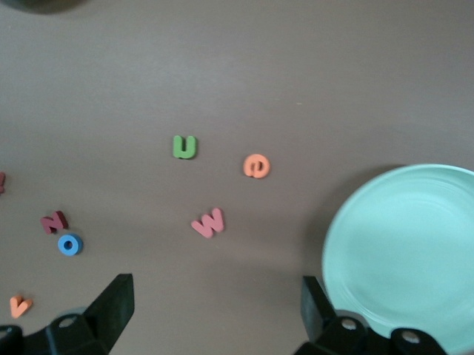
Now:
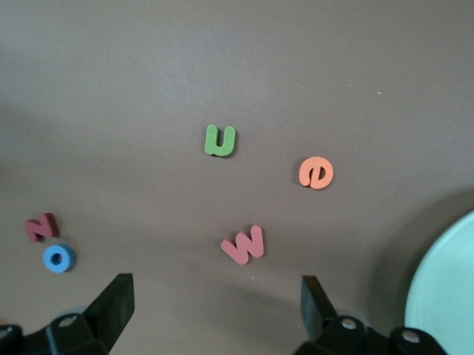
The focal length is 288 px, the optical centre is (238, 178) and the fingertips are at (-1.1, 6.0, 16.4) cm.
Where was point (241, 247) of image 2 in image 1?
[206, 225]
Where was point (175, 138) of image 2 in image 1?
[151, 147]
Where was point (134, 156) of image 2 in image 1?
[120, 162]
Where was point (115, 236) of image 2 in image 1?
[112, 224]
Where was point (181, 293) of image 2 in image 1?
[166, 263]
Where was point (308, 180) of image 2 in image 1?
[251, 172]
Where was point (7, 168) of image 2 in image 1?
[22, 177]
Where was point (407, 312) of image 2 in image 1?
[322, 267]
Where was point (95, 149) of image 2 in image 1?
[90, 158]
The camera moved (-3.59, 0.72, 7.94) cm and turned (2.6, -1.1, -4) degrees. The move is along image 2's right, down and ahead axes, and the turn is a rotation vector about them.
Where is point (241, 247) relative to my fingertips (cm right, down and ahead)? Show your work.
Match in image 1: (206, 225)
Lens distortion: small
Corrected for the turn = (206, 225) rotated by (-2.6, 1.1, 4) degrees = (208, 236)
Shift in x = 208 - 241 = -33 px
Pixels from centre = 208 - 238 = -30 px
Depth = (focal length * move right - pixels from centre * move ahead) / shift = (288 * (-3.59) - (-30) * 7.94) / (-33) = (-1033.92 - (-238.2)) / (-33) = -795.72 / (-33) = 24.1 cm
Right of the camera = (x - centre x) * depth / focal length = (241 - 238) * 24.1 / 288 = 0.3 cm
Down from the camera = (y - centre y) * depth / focal length = (247 - 178) * 24.1 / 288 = 5.8 cm
From the fingertips = (right, down, depth) - fingertips = (0.3, 5.8, 24.1) - (-1.1, 6.0, 16.4) = (1.4, -0.2, 7.7) cm
Is that point where the fingertips would close? no
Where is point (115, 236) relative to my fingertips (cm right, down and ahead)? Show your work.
Match in image 1: (112, 224)
Lens distortion: small
Corrected for the turn = (112, 224) rotated by (-2.6, 1.1, 4) degrees = (114, 228)
Shift in y = 228 - 236 = -8 px, too small to triangulate
Depth ≈ 25.4 cm
Right of the camera ≈ -11.0 cm
Down from the camera ≈ 5.1 cm
From the fingertips = (right, down, depth) - fingertips = (-11.0, 5.1, 25.4) - (-1.1, 6.0, 16.4) = (-9.9, -0.9, 9.0) cm
Is that point where the fingertips would close? no
